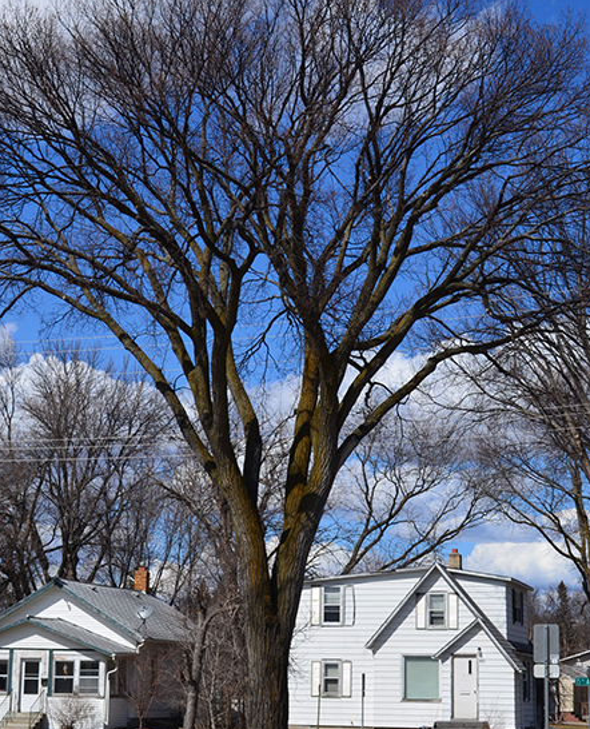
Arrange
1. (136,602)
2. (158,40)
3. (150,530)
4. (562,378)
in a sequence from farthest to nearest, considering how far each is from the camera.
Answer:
(150,530), (136,602), (562,378), (158,40)

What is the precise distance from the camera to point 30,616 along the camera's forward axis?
1744 inches

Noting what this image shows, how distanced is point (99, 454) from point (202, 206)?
34.5 metres

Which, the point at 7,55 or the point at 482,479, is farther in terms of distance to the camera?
the point at 482,479

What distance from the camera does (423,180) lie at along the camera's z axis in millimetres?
19953

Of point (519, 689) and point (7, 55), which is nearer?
point (7, 55)

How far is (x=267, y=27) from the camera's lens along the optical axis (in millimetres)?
17888

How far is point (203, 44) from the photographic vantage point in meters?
17.3

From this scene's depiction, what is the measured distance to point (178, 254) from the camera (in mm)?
18625

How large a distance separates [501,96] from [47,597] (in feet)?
107

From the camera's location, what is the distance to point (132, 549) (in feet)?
194

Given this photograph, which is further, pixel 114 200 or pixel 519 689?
pixel 519 689

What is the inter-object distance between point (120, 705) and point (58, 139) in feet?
100

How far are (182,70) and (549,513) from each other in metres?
34.7

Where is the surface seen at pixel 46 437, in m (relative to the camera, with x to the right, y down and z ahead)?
(-11.49, 3.36, 51.65)

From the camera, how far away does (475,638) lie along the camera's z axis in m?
39.1

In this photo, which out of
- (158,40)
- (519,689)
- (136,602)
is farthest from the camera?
(136,602)

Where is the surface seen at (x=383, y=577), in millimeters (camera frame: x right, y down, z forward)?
(3287, 7885, 41355)

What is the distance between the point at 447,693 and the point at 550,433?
37.4 ft

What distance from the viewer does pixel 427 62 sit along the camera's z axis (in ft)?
60.5

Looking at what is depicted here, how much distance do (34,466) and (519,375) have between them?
29.8 m

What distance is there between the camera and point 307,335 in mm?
19488

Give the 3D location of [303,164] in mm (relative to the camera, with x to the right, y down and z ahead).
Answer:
(139, -3206, 18118)
